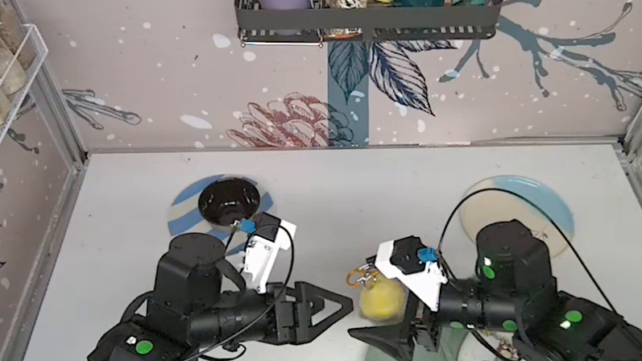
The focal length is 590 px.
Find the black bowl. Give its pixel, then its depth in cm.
(221, 195), 107.6 cm
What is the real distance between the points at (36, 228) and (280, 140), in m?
0.522
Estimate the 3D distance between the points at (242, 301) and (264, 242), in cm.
7.2
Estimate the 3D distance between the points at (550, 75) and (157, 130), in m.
0.825
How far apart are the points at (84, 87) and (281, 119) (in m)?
0.397
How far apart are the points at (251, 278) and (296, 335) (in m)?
0.087
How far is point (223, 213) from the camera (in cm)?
109.5
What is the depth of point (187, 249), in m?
0.586
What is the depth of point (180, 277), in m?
0.555
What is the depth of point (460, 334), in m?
0.943
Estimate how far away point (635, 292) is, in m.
1.020
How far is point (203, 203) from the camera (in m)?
1.073
